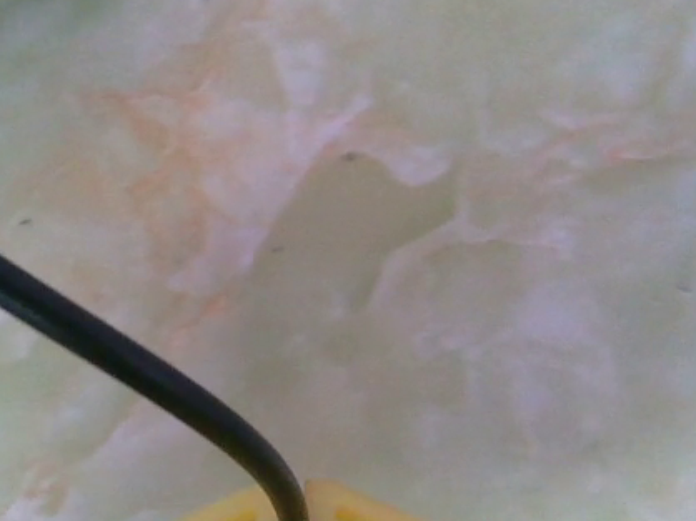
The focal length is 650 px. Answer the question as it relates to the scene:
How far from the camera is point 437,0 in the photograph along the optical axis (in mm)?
146

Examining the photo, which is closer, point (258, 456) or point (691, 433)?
point (258, 456)

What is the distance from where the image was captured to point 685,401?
13.9 cm

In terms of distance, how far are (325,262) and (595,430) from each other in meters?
0.065

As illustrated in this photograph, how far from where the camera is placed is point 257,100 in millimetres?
139

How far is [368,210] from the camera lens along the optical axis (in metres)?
0.138

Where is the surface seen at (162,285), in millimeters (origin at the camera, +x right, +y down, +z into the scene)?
(-39, 5, 132)

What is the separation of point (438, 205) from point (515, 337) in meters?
0.031

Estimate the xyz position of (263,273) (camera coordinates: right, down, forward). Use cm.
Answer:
(-1.8, 0.3, 13.4)

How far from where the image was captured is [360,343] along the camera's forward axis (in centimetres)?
13.4

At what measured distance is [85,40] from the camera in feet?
0.451

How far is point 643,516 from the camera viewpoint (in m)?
0.135

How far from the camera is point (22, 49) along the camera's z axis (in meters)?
0.136

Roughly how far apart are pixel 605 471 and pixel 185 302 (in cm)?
9.2

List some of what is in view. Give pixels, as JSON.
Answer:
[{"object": "black cable", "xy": [30, 298]}]

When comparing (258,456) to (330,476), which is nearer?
(258,456)

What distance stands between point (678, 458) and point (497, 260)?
0.054m
